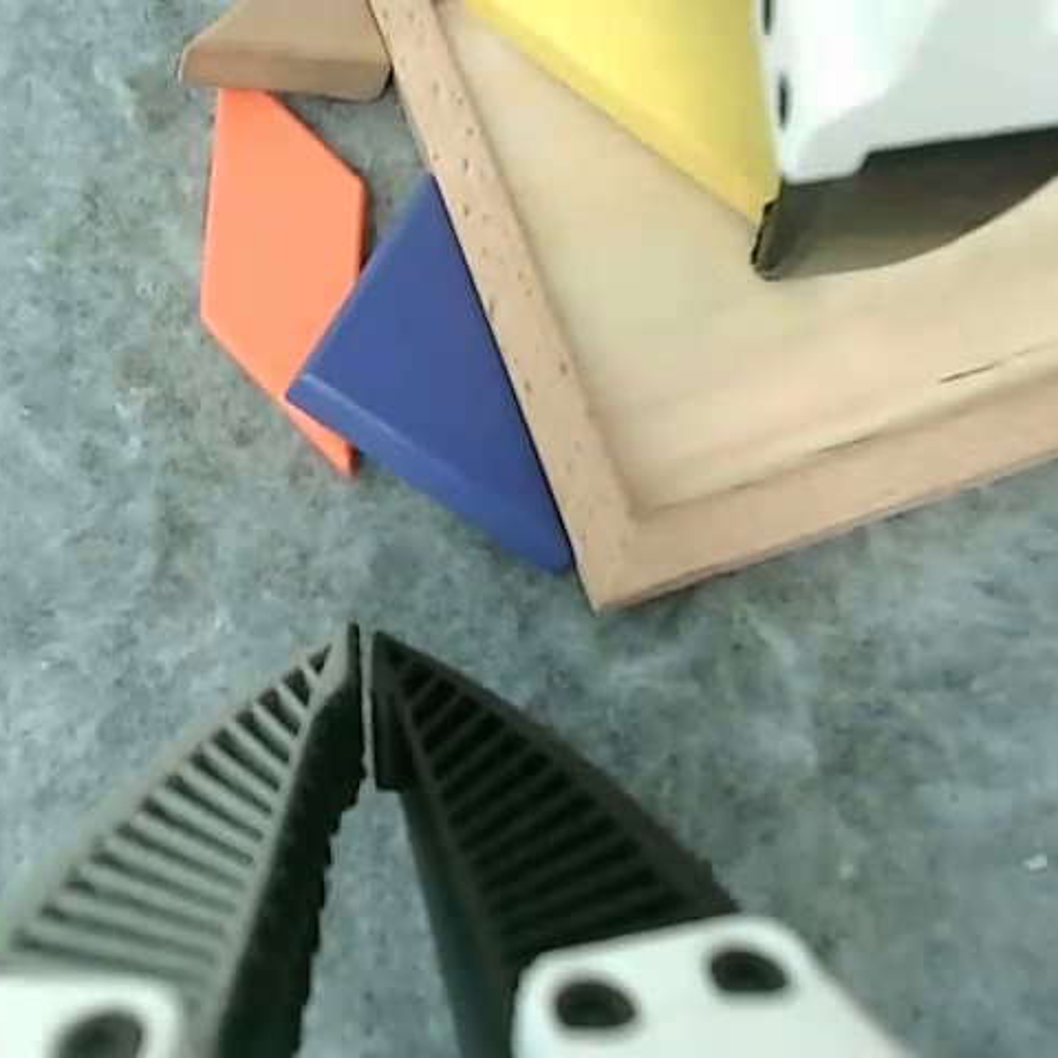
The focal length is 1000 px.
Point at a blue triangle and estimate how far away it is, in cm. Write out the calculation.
Position in the image: (422, 375)
Edge pixels: (336, 431), (503, 369)
Span in pixels = √((503 - 336)² + (431 - 369)²) = 178 px
Real span ≈ 2.4 cm
Depth = focal length · real span / span in pixels = 1000 · 2.4 / 178 = 13.5 cm
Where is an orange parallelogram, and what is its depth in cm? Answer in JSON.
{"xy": [281, 234], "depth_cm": 14.9}
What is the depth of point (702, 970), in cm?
7.2
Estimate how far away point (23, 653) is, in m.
0.140
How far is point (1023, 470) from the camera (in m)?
0.135
